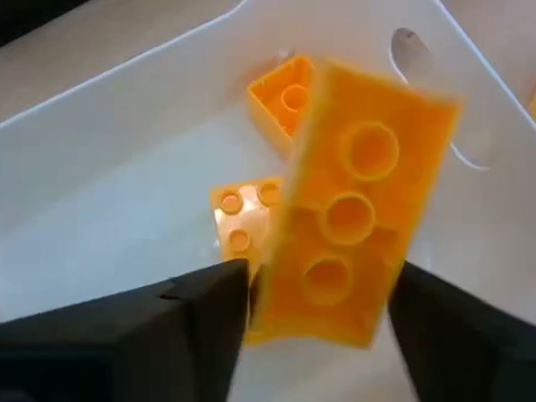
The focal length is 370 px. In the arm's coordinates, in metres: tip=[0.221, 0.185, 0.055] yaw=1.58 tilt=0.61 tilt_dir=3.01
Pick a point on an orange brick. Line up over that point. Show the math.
Orange brick: at (354, 224)
Spot straight below the gripper: (317, 275)
Gap right in the picture ≈ 0.004 m
Gap up in the picture ≈ 0.010 m
Picture right, in the arm's axes = (cos(yaw), sin(yaw)) = (cos(1.58), sin(1.58)) = (-0.009, 1.000)
Picture up, in the arm's axes = (-sin(yaw), cos(yaw)) = (-1.000, -0.009)
Move = gap right × picture right + gap up × picture up = 0.004 × (-0.009, 1.000) + 0.010 × (-1.000, -0.009) = (-0.010, 0.004) m
Target = tip + move = (0.221, 0.185) + (-0.010, 0.004) = (0.211, 0.189) m
Distance to move = √((-0.010)² + 0.004²) = 0.011 m
Lined up before moving (within 0.02 m)? 0.011 < 0.02, so yes
